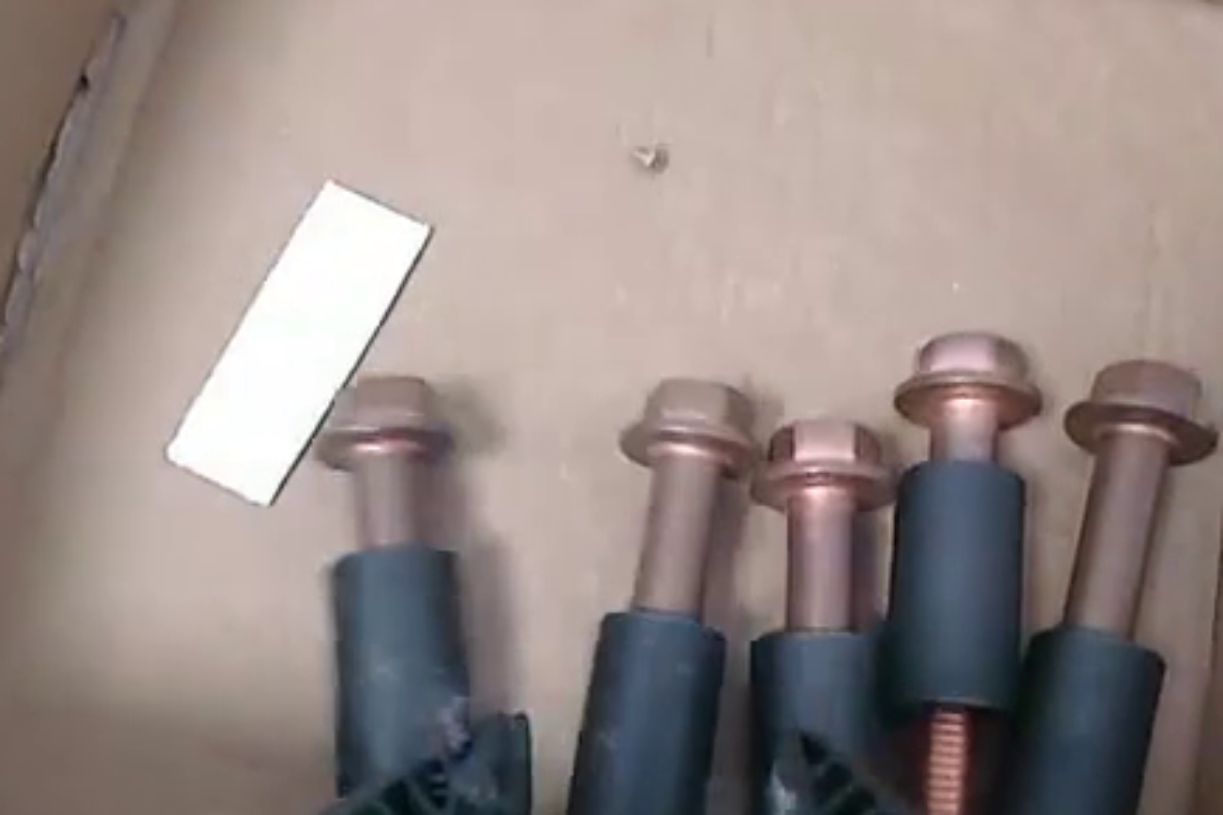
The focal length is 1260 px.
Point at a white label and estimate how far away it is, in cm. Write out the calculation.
Position in the image: (302, 341)
Edges: (215, 485), (381, 204)
Size in pixels = sqrt((381 - 215)^2 + (485 - 204)^2) = 326 px
Physical size ≈ 5.0 cm
Depth = focal length * physical size / size in pixels = 1260 * 5.0 / 326 = 19.3 cm
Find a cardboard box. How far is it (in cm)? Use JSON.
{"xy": [971, 130], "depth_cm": 20.7}
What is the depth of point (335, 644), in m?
0.169
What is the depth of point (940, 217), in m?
0.202
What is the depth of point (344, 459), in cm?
18.0
